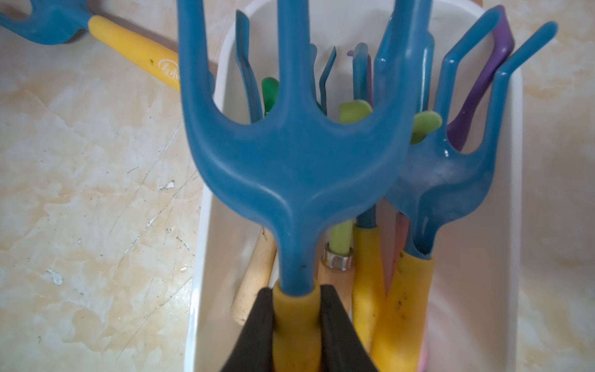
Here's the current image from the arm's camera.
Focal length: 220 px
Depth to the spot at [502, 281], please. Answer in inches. The depth is 4.4 inches.
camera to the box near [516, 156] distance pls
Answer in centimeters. Roughly 11.3 centimeters from the viewpoint.
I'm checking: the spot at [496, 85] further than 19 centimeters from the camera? nope
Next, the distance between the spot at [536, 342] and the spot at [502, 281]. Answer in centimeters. I get 12.5 centimeters.
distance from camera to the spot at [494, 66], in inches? The depth is 4.4 inches.
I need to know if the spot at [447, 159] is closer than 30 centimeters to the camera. yep
